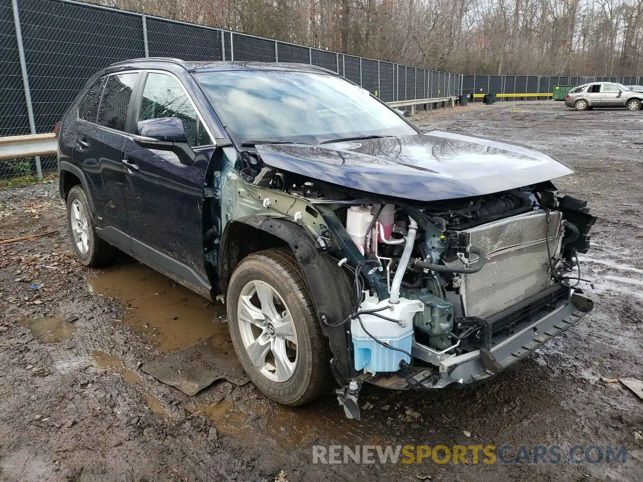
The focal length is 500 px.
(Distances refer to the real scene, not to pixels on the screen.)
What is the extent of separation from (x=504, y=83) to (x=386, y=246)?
5389 centimetres

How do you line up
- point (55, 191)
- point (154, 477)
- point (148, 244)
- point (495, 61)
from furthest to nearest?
point (495, 61)
point (55, 191)
point (148, 244)
point (154, 477)

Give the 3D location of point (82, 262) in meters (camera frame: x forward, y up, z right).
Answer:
(5.33, -0.23, -2.54)

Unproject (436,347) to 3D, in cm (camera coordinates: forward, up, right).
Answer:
(254, -54, 58)

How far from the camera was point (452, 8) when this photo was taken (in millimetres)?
47250

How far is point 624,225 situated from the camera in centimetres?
649

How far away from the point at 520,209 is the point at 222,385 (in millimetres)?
2170

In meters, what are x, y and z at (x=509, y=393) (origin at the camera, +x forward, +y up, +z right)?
(3.10, -0.94, 1.16)

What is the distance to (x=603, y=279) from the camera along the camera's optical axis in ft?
15.7

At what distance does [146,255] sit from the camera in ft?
13.2

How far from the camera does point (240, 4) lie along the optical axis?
21.2 m

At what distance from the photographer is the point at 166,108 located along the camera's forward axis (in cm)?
370

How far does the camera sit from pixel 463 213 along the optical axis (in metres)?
2.66

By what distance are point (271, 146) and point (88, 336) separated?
218 centimetres

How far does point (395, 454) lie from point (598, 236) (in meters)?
4.72

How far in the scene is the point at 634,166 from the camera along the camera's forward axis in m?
10.9

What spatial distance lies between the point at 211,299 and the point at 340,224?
1.31 m

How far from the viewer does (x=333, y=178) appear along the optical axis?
2523 millimetres

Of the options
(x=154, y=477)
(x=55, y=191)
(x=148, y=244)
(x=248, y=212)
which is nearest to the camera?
(x=154, y=477)

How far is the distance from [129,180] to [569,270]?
3288mm

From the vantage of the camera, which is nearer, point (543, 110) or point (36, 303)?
point (36, 303)

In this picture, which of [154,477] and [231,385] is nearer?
[154,477]

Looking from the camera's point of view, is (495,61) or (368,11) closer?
(368,11)
